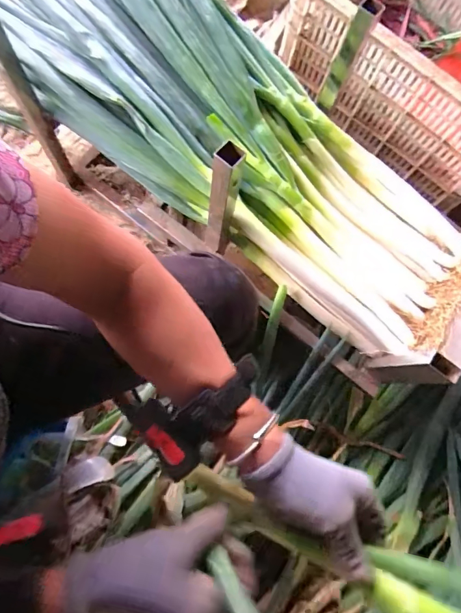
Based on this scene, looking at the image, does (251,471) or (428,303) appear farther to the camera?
(428,303)

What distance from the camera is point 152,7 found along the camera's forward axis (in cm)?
52.9

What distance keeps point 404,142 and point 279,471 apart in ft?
2.305

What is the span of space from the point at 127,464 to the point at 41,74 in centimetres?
58.3

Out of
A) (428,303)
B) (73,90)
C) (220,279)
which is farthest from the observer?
(428,303)

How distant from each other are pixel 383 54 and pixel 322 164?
0.228 m

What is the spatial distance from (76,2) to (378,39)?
0.465m

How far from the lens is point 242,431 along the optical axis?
0.319 m

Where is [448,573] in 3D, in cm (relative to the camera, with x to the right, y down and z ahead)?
(17.1, 20.7, 31.7)

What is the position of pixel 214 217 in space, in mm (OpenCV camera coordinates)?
(-32, -191, 850)

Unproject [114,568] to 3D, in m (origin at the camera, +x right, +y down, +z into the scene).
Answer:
(-0.085, 0.193, 0.308)

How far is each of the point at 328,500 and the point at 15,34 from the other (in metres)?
0.671

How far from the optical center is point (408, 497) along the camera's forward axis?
0.695 m

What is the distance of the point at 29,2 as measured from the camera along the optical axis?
20.97 inches

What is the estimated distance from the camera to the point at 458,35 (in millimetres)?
794

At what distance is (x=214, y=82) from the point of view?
0.552 m

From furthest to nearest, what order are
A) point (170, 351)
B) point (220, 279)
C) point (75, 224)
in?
point (220, 279) → point (170, 351) → point (75, 224)

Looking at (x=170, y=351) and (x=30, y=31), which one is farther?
(x=30, y=31)

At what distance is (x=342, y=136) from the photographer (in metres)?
0.615

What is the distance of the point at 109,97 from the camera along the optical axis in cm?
53.0

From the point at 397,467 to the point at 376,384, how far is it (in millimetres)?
171

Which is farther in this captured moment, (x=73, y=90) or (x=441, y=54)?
(x=441, y=54)

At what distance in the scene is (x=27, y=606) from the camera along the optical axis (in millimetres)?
290
